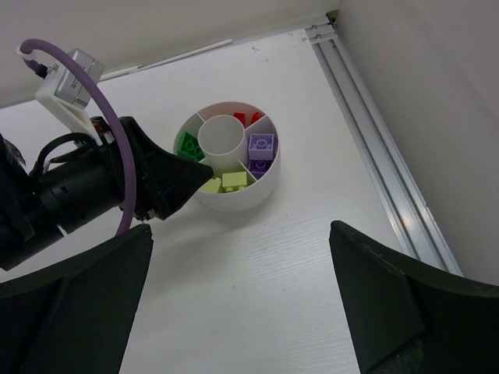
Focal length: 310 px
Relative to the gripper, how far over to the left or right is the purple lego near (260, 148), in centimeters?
1.9cm right
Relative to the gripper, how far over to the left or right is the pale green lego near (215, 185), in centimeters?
4.0cm left
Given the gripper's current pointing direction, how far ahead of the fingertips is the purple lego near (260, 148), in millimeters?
roughly 224mm
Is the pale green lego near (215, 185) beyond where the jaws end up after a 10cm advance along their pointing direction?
yes
